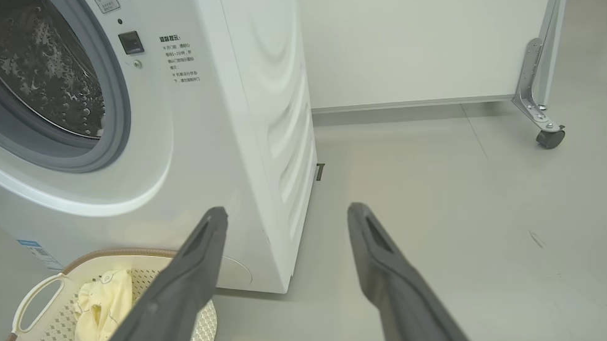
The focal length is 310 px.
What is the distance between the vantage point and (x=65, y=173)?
44.0cm

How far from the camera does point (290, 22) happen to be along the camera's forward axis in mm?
528

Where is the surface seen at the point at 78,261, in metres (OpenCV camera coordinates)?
(-0.391, 0.159, 0.503)

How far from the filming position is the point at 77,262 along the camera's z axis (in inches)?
19.78

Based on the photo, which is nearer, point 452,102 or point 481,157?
point 481,157

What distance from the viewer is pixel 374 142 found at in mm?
895

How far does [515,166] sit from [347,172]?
15.47 inches

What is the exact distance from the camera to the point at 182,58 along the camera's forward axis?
11.06 inches

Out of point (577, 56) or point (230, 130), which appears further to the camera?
point (577, 56)

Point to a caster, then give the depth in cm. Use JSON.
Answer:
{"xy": [549, 136], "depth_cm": 74.0}

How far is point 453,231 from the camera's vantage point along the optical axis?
2.008 ft

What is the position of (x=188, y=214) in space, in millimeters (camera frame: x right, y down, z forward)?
(-161, 63, 422)

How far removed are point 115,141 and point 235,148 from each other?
6.76 inches

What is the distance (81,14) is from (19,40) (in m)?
0.260

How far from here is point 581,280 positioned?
495mm

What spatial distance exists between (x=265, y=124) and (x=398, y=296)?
35.8 cm

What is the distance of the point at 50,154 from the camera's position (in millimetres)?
418

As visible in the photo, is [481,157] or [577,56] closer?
[481,157]
